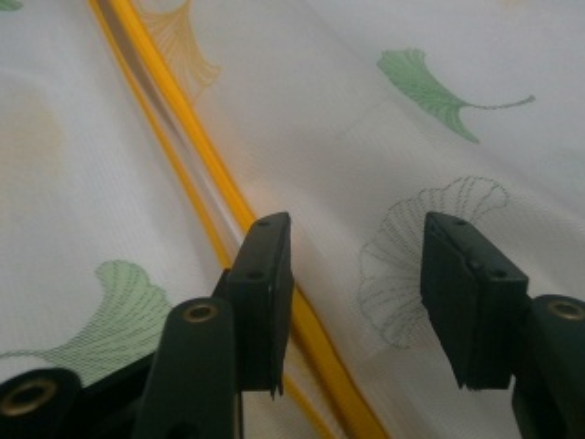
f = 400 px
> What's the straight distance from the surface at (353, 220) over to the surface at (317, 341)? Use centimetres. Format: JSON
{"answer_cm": 3.6}
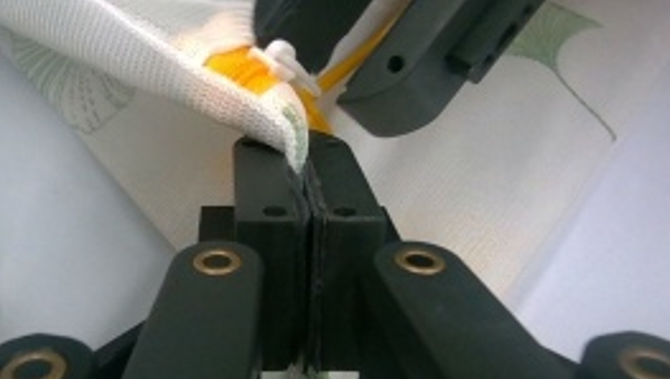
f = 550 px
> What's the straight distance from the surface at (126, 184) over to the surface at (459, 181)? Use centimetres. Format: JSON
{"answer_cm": 9.7}
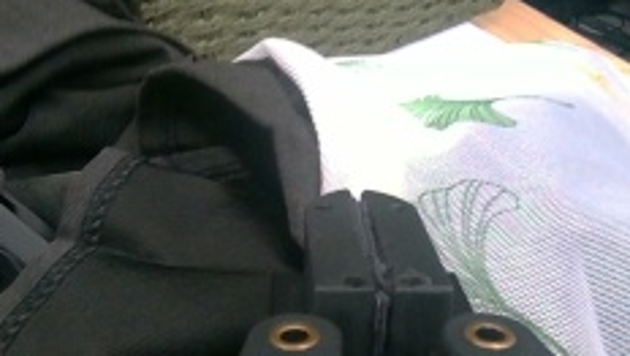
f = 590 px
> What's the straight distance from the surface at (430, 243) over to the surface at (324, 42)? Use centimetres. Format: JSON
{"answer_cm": 27.6}
